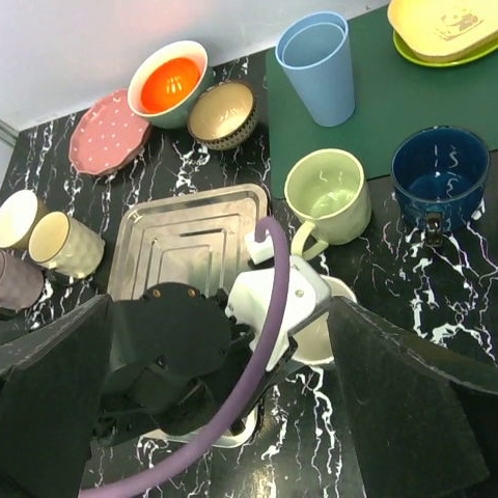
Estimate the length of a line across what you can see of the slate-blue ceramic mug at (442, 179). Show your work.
Real size ≈ 10.3 cm
Edges: (406, 139), (473, 213)
Apparent size = √((473 − 406)² + (213 − 139)²) = 100 px
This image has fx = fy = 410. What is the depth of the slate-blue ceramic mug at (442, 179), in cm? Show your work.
Distance = focal length × real size ÷ apparent size = 410 × 10.3 ÷ 100 = 42.2 cm
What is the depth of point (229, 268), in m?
0.561
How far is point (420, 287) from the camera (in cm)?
44.4
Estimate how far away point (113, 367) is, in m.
0.186
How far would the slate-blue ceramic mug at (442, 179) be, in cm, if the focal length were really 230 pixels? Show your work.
Distance = focal length × real size ÷ apparent size = 230 × 10.3 ÷ 100 = 23.7 cm
